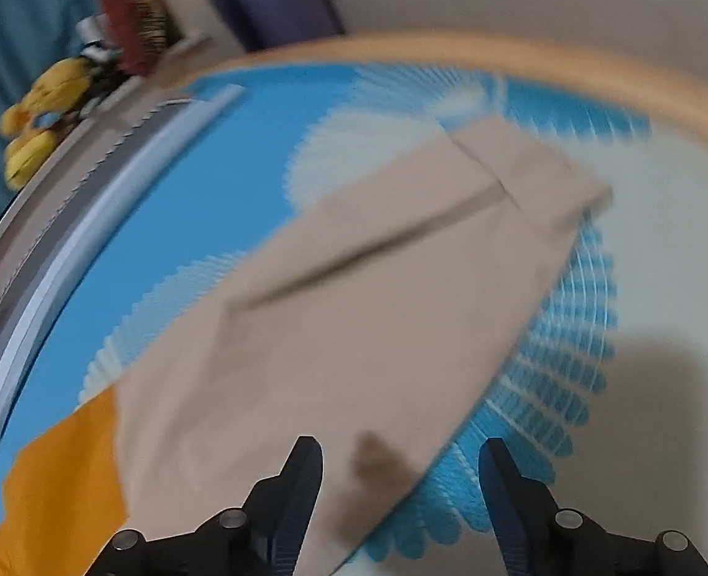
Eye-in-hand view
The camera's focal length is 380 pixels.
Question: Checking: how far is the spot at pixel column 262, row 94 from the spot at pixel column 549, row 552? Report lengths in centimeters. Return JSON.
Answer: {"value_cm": 58.1}

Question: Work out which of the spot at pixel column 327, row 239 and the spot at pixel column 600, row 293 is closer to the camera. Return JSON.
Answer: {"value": "spot at pixel column 600, row 293"}

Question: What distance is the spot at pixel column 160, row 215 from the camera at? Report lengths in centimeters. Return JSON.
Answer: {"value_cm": 40.7}

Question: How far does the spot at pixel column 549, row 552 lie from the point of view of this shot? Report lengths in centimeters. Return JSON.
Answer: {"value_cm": 5.8}

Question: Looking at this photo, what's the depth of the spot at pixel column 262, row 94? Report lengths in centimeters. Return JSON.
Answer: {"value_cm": 49.6}

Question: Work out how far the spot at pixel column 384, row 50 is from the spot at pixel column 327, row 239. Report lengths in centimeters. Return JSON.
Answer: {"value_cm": 25.3}

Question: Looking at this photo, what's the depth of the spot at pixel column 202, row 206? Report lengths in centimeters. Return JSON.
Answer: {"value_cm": 36.2}

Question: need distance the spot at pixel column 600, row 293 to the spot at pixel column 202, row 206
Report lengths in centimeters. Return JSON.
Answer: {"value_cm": 35.1}

